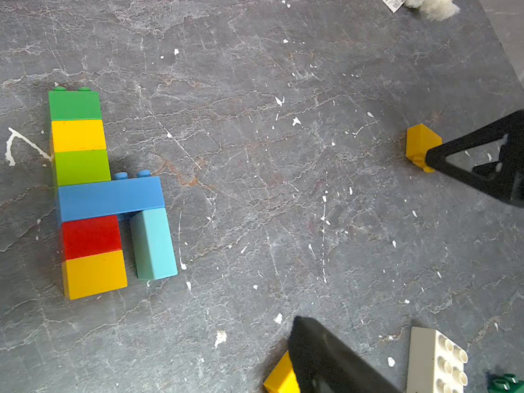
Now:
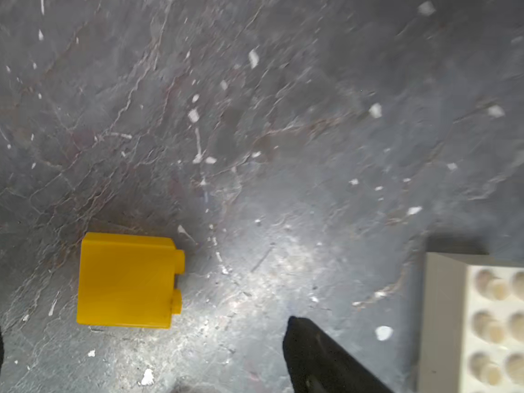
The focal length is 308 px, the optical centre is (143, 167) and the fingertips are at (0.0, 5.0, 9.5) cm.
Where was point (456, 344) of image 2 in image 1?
[430, 372]
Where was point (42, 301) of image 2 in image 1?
[240, 242]
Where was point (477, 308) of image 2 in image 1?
[439, 354]
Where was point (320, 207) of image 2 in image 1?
[369, 274]
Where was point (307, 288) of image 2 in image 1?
[359, 313]
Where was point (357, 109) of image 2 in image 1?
[387, 238]
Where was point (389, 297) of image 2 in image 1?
[394, 342]
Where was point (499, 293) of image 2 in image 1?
[449, 349]
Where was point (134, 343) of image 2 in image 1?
[277, 293]
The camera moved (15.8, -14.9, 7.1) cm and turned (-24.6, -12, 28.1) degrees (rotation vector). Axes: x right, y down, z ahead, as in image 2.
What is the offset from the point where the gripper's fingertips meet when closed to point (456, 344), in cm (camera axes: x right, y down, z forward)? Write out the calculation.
In image 1: (430, 372)
Lens distortion: small
With the camera's turn undone = (430, 372) rotated by (24.6, 12, -28.1) degrees = (589, 59)
Parallax in y = 59 - 344 = -285 px
Pixels from centre = 59 - 167 = -108 px
Depth = (focal length * move down - pixels from centre * move ahead) / parallax = (308 * (-14.9) - (-108) * 7.1) / (-285) = (-4589.2 - (-766.8)) / (-285) = -3822.4 / (-285) = 13.4 cm
Right of the camera: about 13.7 cm
Down from the camera: about 7.2 cm
From the fingertips = (right, down, depth) - fingertips = (13.7, 7.2, 13.4) - (0.0, 5.0, 9.5) = (13.7, 2.2, 3.9) cm
Would the fingertips close on that exact spot? no
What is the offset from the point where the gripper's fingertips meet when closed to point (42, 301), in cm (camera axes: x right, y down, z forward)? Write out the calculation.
In image 1: (240, 242)
Lens distortion: small
With the camera's turn undone = (240, 242) rotated by (24.6, 12, -28.1) degrees = (312, 34)
Parallax in x = 312 - 42 = 270 px
Pixels from centre = 312 - 143 = 169 px
Depth = (focal length * move right - pixels from centre * move ahead) / parallax = (308 * 15.8 - 169 * 7.1) / 270 = (4866.4 - 1199.9) / 270 = 3666.5 / 270 = 13.6 cm
Right of the camera: about -4.5 cm
Down from the camera: about 5.5 cm
From the fingertips = (right, down, depth) - fingertips = (-4.5, 5.5, 13.6) - (0.0, 5.0, 9.5) = (-4.5, 0.5, 4.1) cm
Would the fingertips close on that exact spot? no
